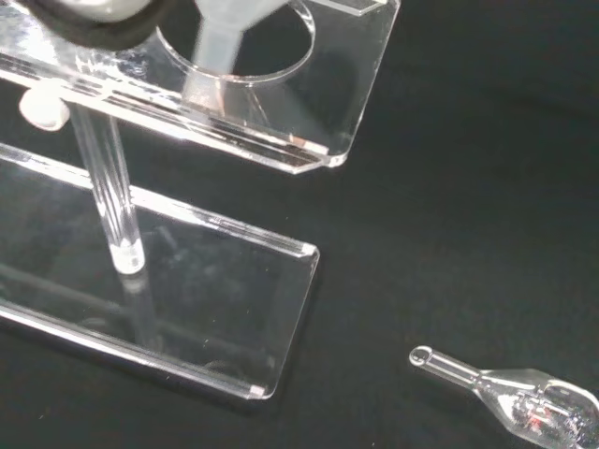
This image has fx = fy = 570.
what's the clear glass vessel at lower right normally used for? It's normally used to hold liquids, as in lab work.
I want the one farther from the camera, the surface at [21, 225] or the surface at [91, 93]. The surface at [21, 225]
What's the distance to the stem near [214, 58] from the camera position? 160 millimetres
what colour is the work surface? Black or very dark
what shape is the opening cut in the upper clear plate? The opening is round.
